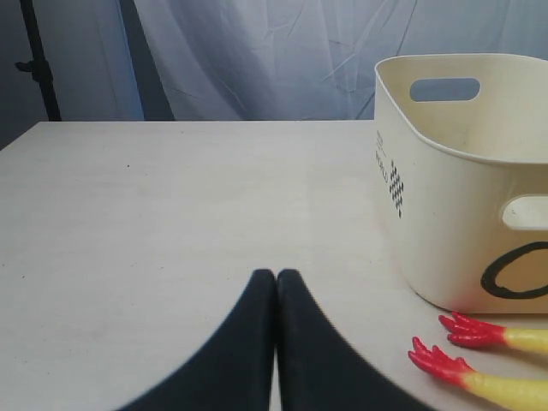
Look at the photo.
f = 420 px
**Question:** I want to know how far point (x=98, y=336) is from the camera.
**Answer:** 13.2 in

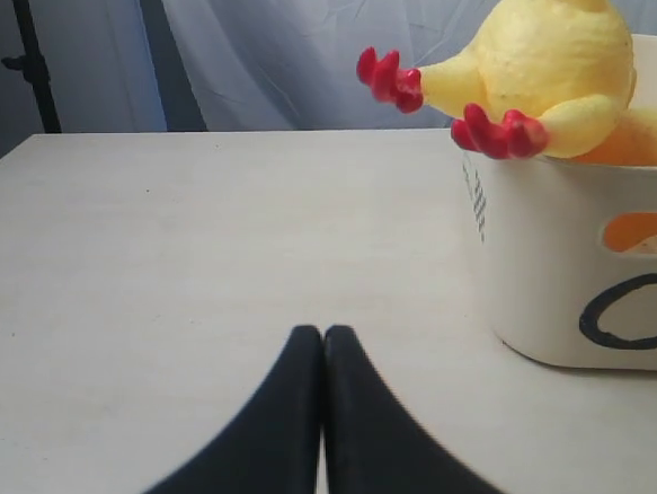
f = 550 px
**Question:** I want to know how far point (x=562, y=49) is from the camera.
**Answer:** 9.6 in

